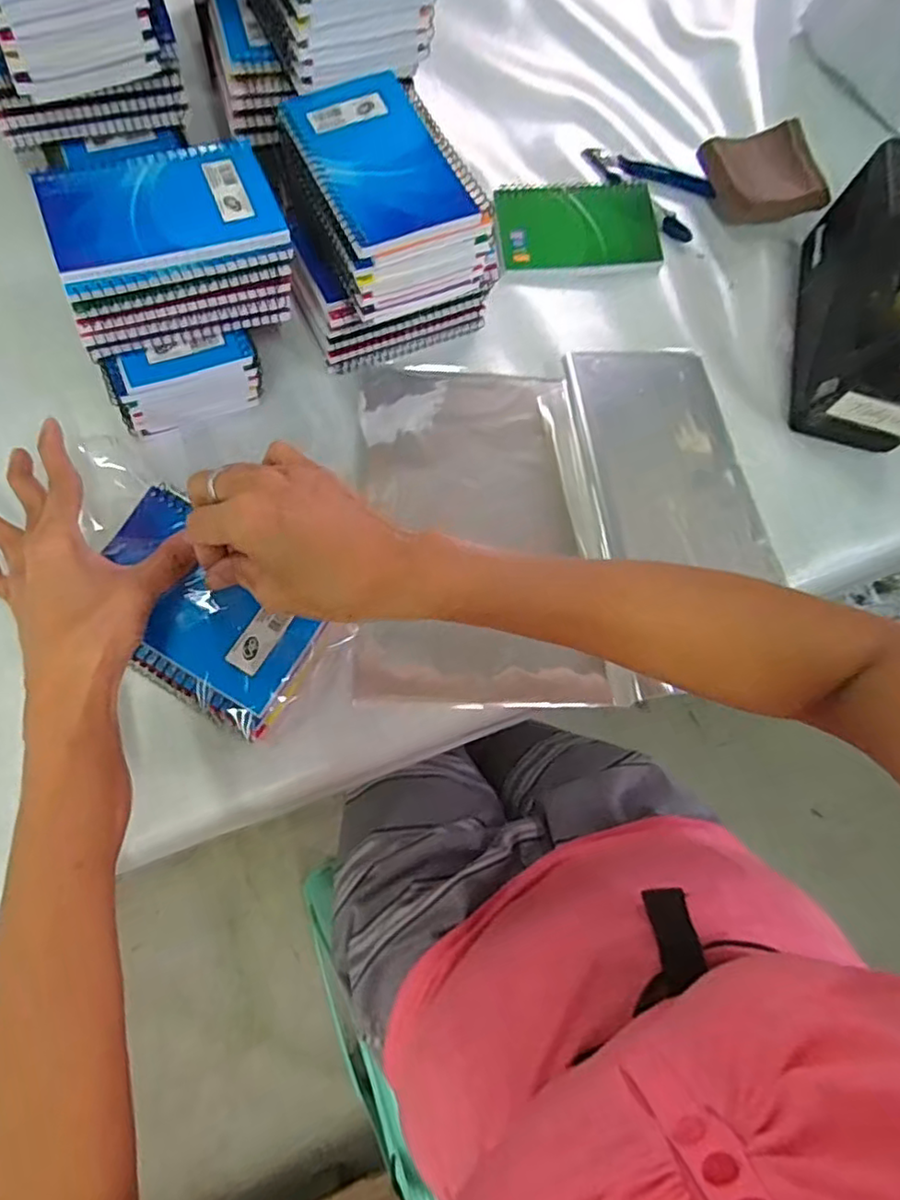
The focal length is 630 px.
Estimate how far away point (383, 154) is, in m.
0.38
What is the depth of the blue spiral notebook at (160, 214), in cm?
36.7
